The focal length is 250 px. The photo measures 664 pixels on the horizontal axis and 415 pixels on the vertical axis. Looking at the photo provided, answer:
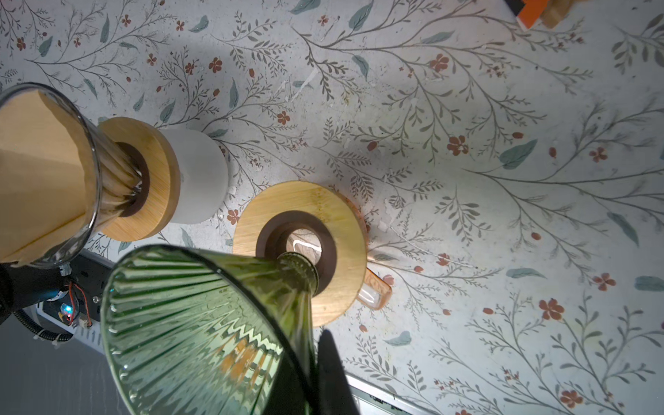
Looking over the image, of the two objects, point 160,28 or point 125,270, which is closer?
point 125,270

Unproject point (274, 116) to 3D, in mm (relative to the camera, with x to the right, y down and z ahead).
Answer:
(-66, -96, 271)

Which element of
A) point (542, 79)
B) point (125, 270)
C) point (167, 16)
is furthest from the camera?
point (167, 16)

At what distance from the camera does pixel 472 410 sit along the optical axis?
26.0cm

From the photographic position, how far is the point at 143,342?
0.103m

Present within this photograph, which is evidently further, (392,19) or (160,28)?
(160,28)

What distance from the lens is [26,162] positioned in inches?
5.97

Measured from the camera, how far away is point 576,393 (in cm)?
24.5

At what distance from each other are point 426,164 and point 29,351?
64.4 centimetres

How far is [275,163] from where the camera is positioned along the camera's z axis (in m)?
0.275

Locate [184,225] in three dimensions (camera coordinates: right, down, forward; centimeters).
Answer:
(-18.9, 2.1, 29.9)

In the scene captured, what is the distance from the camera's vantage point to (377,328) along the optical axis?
0.884 ft

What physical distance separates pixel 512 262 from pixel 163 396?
282mm

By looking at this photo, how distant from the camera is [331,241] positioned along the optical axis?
169 mm

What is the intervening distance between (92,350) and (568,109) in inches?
24.85

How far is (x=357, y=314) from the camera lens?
0.272 meters

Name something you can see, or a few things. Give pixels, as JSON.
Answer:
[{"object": "round wooden ring", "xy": [338, 210]}]

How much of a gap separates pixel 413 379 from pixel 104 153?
12.88 inches
